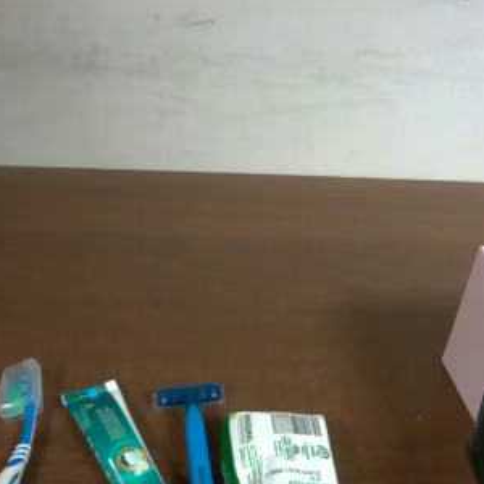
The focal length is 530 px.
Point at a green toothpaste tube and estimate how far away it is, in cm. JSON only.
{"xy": [97, 405], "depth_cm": 30.2}
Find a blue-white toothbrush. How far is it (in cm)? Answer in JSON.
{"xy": [21, 376], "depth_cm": 31.3}
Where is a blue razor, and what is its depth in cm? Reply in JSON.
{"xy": [189, 396], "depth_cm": 31.4}
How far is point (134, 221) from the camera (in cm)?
51.6
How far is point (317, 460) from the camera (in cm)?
25.2
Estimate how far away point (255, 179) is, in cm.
61.1
